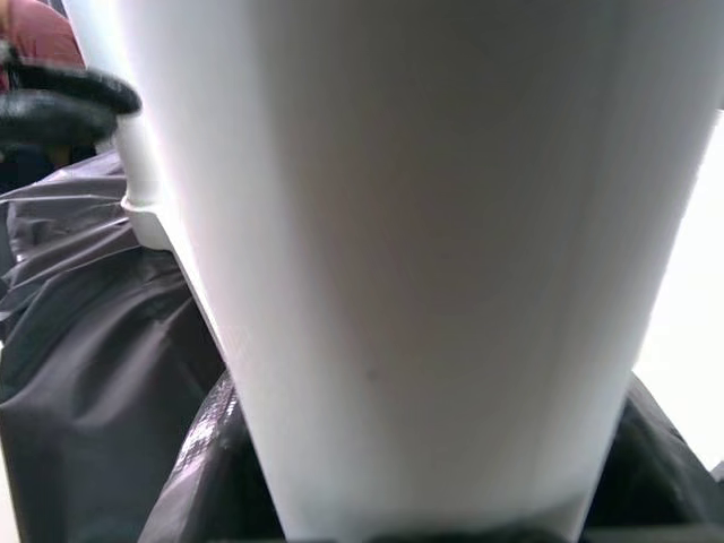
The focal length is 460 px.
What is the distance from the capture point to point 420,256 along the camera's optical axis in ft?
0.144

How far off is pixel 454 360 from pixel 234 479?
3.4 cm

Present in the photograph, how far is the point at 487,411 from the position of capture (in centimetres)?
5.3

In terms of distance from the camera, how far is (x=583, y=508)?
6.5 centimetres

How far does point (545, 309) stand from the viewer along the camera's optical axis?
0.158 ft

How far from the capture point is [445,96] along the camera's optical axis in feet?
0.124

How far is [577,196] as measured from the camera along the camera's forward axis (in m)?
0.042

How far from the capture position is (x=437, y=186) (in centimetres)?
4.1

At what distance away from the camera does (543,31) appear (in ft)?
0.114

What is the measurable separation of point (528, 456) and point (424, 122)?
45 millimetres

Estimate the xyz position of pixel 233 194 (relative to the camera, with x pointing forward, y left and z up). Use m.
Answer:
(0.048, 0.014, 0.007)

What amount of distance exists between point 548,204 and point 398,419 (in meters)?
0.030

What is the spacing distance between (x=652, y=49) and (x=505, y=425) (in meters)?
0.041

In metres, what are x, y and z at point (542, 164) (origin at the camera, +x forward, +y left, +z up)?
(0.040, -0.016, 0.009)

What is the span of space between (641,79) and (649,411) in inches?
1.91

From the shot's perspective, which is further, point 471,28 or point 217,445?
point 217,445

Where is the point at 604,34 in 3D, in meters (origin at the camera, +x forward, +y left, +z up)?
(0.036, -0.019, 0.018)

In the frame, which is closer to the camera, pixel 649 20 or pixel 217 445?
pixel 649 20

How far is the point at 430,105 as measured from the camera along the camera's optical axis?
38 mm
